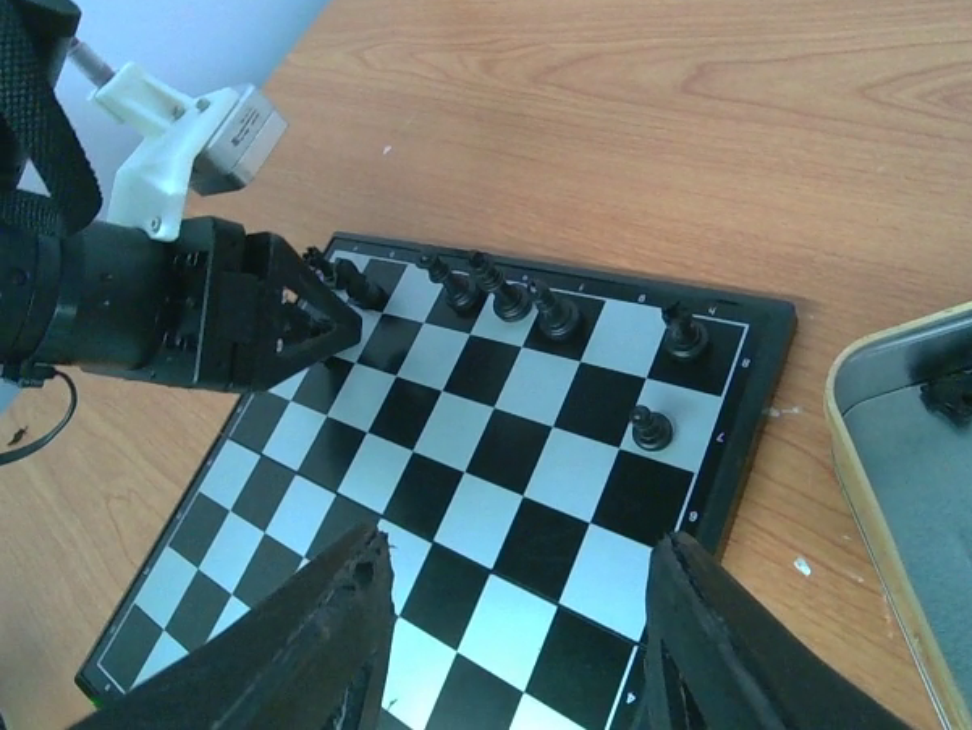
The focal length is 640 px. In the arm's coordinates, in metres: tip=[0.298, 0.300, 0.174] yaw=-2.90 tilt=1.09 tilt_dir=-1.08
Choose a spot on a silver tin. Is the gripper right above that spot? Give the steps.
Silver tin: at (971, 602)
Going straight down, the gripper lands at: (722, 649)
Gap right in the picture ≈ 0.078 m
Gap up in the picture ≈ 0.010 m
Picture right, in the arm's axes = (cos(yaw), sin(yaw)) = (cos(-2.90), sin(-2.90)) = (-0.971, -0.239)
Picture up, in the arm's axes = (-sin(yaw), cos(yaw)) = (0.239, -0.971)
Move = gap right × picture right + gap up × picture up = 0.078 × (-0.971, -0.239) + 0.010 × (0.239, -0.971) = (-0.073, -0.028) m
Target = tip + move = (0.298, 0.300) + (-0.073, -0.028) = (0.225, 0.272) m
Distance to move = √((-0.073)² + (-0.028)²) = 0.078 m
Lined up (within 0.02 m)? 0.078 ≥ 0.02, so no
